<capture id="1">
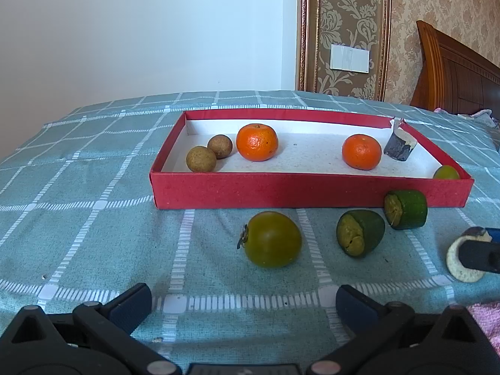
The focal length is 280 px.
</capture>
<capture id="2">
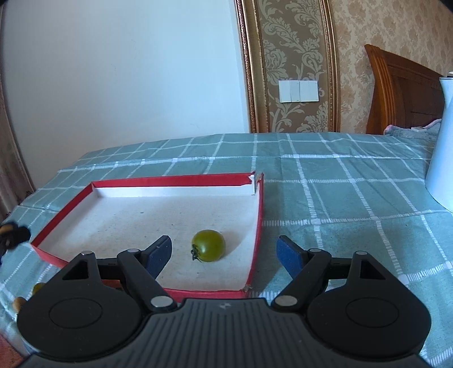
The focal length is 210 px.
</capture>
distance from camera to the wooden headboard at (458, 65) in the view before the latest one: 0.915 m.
